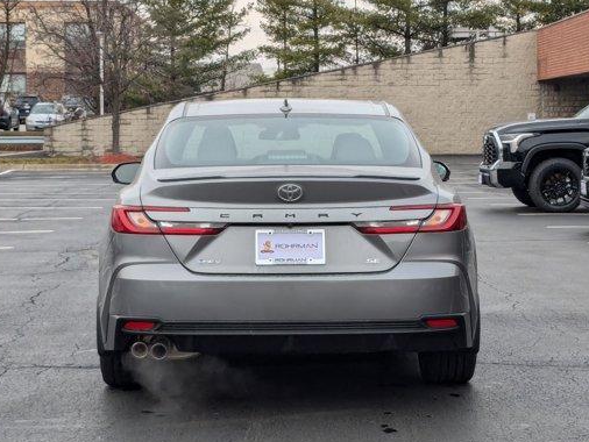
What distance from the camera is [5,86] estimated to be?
66913mm

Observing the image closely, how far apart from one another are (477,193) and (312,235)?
17630mm

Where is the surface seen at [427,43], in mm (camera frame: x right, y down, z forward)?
(6950, -9257, 56162)

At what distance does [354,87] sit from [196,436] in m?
37.7

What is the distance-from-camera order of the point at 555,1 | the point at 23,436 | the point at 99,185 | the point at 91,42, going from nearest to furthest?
the point at 23,436 → the point at 99,185 → the point at 91,42 → the point at 555,1

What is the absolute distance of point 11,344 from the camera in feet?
22.7

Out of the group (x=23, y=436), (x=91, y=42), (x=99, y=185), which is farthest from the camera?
(x=91, y=42)

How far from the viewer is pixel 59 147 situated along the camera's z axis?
40006 mm

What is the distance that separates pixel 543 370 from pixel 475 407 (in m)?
1.01

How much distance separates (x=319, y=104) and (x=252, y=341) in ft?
6.72

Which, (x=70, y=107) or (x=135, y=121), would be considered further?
(x=70, y=107)

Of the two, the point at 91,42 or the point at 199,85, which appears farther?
the point at 199,85

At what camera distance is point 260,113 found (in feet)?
20.2

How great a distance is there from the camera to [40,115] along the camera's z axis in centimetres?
5349

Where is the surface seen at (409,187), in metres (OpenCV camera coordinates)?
(0.55, -0.16, 5.20)

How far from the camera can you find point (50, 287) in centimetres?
939

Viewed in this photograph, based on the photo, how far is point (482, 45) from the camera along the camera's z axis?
42.1 m

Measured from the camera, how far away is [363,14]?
182ft

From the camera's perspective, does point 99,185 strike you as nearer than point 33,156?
Yes

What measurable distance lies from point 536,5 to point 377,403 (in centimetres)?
5178

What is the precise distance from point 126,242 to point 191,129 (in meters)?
1.10

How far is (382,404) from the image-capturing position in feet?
17.9

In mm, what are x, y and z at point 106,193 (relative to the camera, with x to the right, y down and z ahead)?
(-3898, -567, 22217)
